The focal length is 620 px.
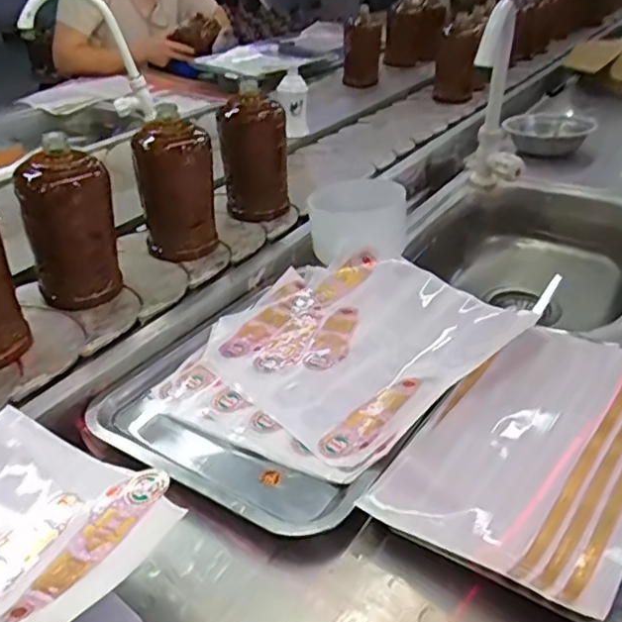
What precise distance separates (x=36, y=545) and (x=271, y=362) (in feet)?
0.957

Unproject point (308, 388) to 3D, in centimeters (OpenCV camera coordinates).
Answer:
(-0.2, 7.4, 59.1)

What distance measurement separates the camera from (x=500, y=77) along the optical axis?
1016 mm

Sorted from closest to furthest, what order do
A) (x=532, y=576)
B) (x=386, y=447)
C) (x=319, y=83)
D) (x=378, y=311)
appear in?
(x=532, y=576)
(x=386, y=447)
(x=378, y=311)
(x=319, y=83)

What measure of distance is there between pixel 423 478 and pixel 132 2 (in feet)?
6.133

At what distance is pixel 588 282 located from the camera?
3.242ft

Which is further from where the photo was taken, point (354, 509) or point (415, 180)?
point (415, 180)

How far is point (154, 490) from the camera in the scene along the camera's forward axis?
411mm

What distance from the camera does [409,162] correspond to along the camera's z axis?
1.109 meters

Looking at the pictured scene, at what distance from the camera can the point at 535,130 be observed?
4.375 ft

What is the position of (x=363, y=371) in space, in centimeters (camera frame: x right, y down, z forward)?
(5.2, 6.0, 61.3)

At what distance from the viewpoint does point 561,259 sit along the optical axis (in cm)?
100.0

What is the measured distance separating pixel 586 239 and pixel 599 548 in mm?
800

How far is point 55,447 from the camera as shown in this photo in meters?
0.447

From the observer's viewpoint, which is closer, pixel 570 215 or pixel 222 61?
pixel 570 215

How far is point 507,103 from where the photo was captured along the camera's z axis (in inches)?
85.14

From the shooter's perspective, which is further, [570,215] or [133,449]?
[570,215]

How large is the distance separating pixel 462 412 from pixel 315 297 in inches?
8.65

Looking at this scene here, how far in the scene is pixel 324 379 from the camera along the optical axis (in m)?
0.609

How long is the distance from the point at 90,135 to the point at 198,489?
124.4cm

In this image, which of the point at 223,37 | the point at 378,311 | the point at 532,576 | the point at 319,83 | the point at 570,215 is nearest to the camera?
the point at 532,576

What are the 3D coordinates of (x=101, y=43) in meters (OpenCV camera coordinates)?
(-0.595, -0.761, 1.752)

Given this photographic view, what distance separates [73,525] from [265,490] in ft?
0.477
